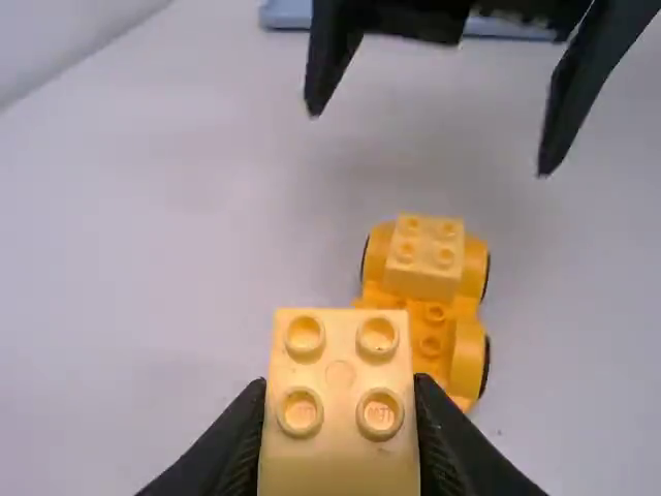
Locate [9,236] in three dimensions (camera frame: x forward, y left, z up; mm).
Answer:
(258, 213, 10)

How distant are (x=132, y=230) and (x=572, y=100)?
245 millimetres

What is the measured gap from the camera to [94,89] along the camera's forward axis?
39.6 centimetres

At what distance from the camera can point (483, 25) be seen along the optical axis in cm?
41.9

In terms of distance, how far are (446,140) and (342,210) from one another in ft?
0.357

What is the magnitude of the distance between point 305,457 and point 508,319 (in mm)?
149

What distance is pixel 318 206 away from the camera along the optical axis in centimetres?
26.1

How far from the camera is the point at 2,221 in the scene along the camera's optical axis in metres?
0.269

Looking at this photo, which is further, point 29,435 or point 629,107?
point 629,107

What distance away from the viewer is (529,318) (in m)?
0.198

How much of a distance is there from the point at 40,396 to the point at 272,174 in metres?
0.183

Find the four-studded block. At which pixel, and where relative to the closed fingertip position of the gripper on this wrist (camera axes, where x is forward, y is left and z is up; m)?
(339, 466), offset (-0.016, 0.000, -0.008)

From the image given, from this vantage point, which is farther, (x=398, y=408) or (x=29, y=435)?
(x=29, y=435)

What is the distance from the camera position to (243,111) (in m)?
0.349

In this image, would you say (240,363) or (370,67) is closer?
(240,363)

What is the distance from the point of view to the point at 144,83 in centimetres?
40.0

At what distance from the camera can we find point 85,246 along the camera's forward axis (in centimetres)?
24.7

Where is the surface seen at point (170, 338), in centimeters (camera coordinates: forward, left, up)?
(20.0, 8.4, -4.3)
